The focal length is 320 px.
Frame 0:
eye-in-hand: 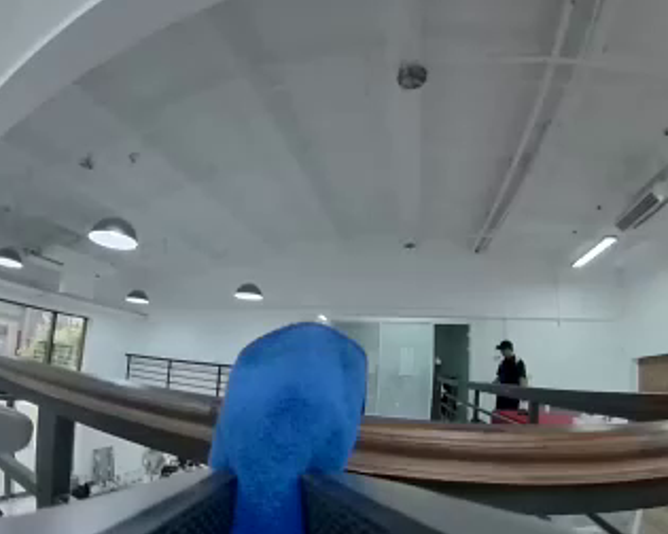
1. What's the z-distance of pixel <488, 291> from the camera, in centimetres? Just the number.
605
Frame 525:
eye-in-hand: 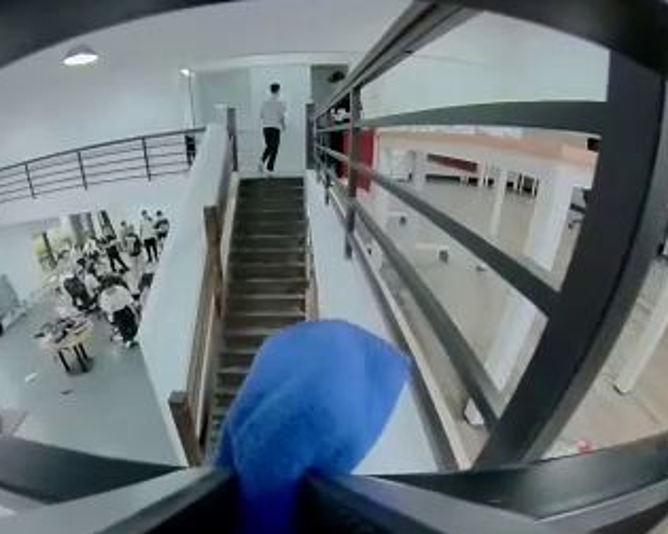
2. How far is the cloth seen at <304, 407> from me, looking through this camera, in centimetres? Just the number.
9
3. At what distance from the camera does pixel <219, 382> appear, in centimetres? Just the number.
373
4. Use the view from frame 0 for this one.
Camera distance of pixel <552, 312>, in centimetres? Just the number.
563
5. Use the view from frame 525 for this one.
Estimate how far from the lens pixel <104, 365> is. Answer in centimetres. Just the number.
450
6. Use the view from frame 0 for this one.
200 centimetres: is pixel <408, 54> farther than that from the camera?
Yep.
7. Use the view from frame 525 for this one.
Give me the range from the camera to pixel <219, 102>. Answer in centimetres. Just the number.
670
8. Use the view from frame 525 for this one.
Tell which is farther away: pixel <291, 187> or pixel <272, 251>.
pixel <291, 187>
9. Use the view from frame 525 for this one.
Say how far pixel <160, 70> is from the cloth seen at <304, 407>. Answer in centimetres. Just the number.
690
